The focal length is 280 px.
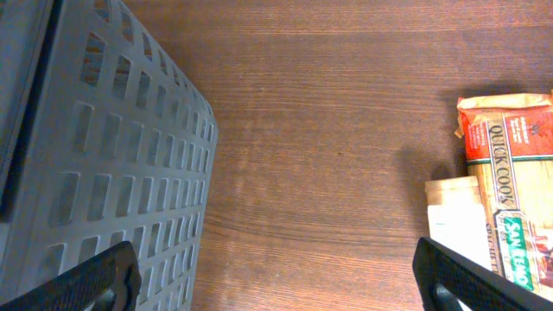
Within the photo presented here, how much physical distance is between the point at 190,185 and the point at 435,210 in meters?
0.27

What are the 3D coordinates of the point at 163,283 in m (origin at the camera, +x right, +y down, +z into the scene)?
(-0.108, 0.121, 0.264)

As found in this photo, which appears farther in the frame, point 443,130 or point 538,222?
point 443,130

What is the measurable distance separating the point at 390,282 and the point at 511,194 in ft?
0.51

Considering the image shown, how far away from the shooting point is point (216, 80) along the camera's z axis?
0.40 metres

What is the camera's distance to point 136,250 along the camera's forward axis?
0.695 feet

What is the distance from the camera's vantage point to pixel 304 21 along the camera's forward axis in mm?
384

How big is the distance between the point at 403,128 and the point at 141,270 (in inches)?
12.33

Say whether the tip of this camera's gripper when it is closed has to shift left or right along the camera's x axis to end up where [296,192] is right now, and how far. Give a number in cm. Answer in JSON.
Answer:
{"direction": "right", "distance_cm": 2.5}

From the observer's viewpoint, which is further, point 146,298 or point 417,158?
point 417,158

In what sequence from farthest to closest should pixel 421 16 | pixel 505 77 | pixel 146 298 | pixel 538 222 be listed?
pixel 421 16 > pixel 505 77 > pixel 538 222 > pixel 146 298

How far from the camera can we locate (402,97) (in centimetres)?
34.5

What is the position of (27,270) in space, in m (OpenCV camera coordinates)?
(-0.111, 0.051, 0.123)

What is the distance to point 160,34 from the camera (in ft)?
1.41

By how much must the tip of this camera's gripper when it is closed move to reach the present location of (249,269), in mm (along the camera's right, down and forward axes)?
(-35, 110, 258)

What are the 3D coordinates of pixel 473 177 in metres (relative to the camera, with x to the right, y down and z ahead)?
(0.200, 0.022, 0.285)

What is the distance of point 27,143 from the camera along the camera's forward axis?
116 millimetres

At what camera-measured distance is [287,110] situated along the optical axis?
0.37 metres

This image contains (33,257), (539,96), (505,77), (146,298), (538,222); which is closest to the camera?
(33,257)

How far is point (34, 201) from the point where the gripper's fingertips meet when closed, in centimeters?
11.1

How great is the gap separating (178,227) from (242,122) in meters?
0.16

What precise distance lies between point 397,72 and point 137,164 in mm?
312

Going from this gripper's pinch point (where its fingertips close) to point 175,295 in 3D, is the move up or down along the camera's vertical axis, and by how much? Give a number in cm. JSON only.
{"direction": "down", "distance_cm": 11.6}

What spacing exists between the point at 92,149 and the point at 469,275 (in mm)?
176

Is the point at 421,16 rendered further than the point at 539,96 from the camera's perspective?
Yes

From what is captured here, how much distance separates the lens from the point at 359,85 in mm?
358

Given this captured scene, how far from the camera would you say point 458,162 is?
0.32 metres
